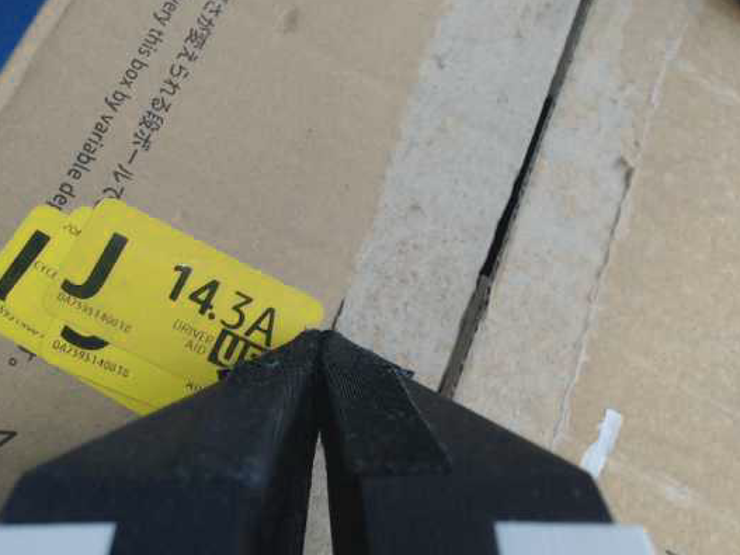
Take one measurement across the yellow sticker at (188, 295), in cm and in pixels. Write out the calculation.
Actual size: about 2.7 cm
Edge pixels: (154, 363), (213, 248)
Apparent size = sqrt((213 - 154)^2 + (363 - 248)^2) = 129 px
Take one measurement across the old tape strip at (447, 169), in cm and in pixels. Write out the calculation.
Actual size: about 2.9 cm
Edge pixels: (397, 152), (510, 192)
Apparent size = sqrt((510 - 397)^2 + (192 - 152)^2) = 120 px
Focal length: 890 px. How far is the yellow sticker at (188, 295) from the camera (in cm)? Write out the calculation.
Depth = focal length * actual size / apparent size = 890 * 2.7 / 129 = 18.6 cm
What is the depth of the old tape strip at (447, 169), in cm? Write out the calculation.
Depth = focal length * actual size / apparent size = 890 * 2.9 / 120 = 21.5 cm
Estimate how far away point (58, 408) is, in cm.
16.9
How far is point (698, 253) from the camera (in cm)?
22.0
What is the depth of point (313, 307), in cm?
18.8
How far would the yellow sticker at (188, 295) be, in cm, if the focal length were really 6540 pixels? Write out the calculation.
Depth = focal length * actual size / apparent size = 6540 * 2.7 / 129 = 136.9 cm
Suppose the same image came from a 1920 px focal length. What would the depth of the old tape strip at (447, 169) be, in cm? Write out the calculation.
Depth = focal length * actual size / apparent size = 1920 * 2.9 / 120 = 46.4 cm
